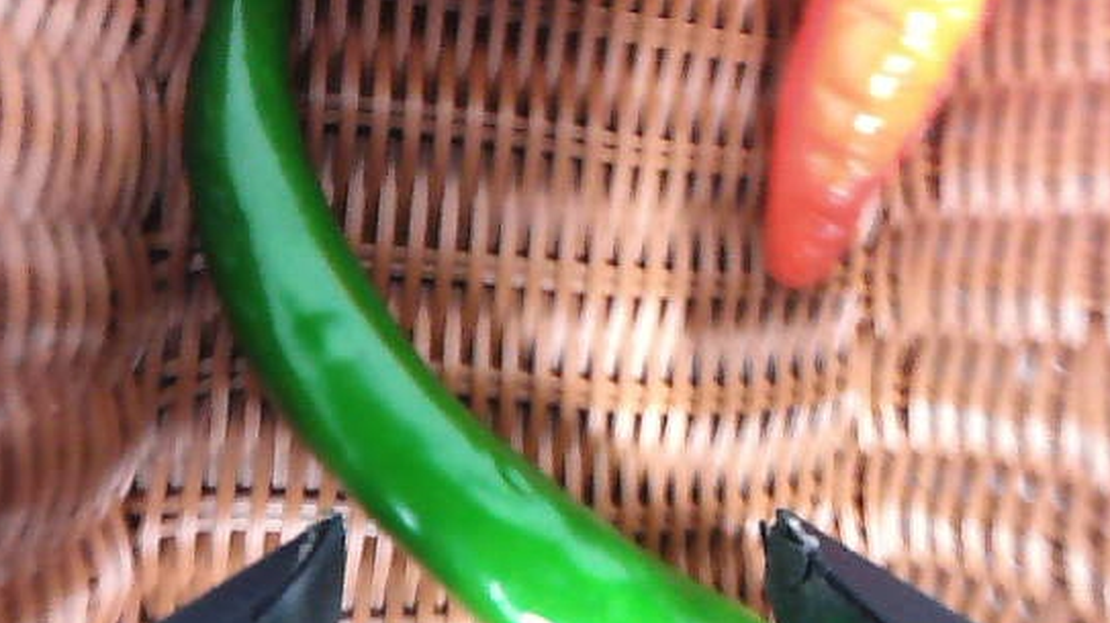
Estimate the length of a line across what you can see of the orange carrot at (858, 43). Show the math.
Real size ≈ 2.7 cm
Edge pixels: (804, 17), (949, 87)
Size in pixels = √((949 − 804)² + (87 − 17)²) = 161 px
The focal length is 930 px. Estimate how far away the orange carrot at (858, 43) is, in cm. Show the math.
Depth = focal length × real size ÷ size in pixels = 930 × 2.7 ÷ 161 = 15.6 cm
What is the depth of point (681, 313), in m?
0.174
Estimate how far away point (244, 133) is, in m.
0.135
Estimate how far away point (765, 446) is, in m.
0.179
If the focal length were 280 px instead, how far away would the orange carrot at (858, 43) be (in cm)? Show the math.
Depth = focal length × real size ÷ size in pixels = 280 × 2.7 ÷ 161 = 4.7 cm
